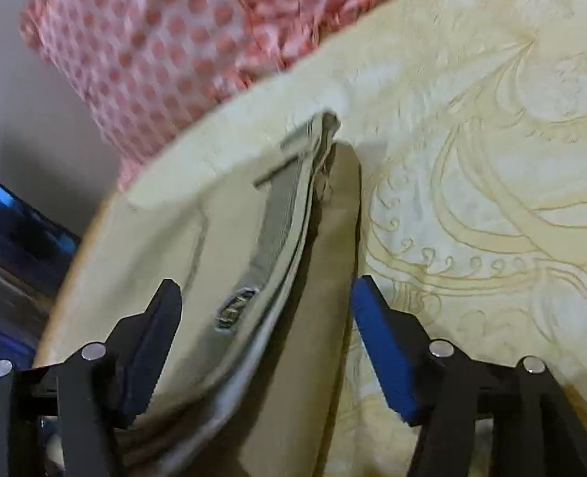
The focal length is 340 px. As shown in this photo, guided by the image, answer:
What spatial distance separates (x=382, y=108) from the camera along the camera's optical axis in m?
0.191

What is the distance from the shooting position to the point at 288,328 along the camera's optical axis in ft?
0.418

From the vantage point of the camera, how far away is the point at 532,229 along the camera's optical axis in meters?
0.099

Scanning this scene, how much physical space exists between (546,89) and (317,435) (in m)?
0.176

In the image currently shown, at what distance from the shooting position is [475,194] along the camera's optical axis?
0.125 metres

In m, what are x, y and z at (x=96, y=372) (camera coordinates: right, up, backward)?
(-0.045, -0.033, -0.065)

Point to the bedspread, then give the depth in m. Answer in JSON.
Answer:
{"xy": [541, 169], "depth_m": 0.105}

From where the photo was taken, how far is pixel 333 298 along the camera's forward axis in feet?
0.446

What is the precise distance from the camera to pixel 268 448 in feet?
0.335

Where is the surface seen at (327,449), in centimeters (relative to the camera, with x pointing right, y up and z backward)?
(1.4, -8.2, -11.2)

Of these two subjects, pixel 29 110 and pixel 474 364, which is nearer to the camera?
pixel 474 364

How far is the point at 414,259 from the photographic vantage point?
0.434 feet

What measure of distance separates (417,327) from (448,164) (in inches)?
3.41

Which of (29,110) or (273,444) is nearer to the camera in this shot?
(273,444)

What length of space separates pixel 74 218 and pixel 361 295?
1343 mm

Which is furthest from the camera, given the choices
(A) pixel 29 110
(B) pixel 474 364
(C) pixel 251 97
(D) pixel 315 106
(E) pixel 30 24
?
(A) pixel 29 110

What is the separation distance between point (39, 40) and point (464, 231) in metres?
0.831

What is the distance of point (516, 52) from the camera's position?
13.3 centimetres

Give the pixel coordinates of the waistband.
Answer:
[283, 236]
